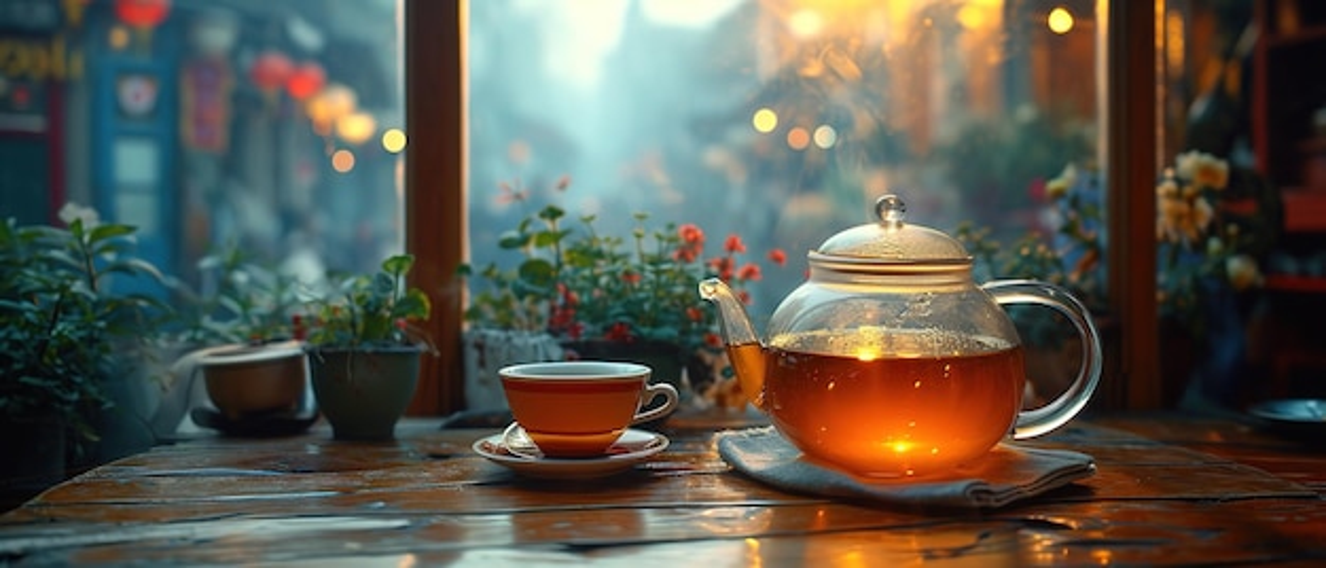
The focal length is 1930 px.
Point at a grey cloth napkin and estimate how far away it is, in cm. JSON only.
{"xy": [930, 490], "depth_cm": 115.0}
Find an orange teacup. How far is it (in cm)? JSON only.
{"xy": [581, 403], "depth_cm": 122.0}
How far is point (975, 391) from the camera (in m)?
1.162
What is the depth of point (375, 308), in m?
1.450
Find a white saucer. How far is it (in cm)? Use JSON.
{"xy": [577, 467], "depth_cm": 122.2}
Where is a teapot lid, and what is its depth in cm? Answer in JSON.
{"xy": [890, 240], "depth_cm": 121.5}
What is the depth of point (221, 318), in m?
1.639
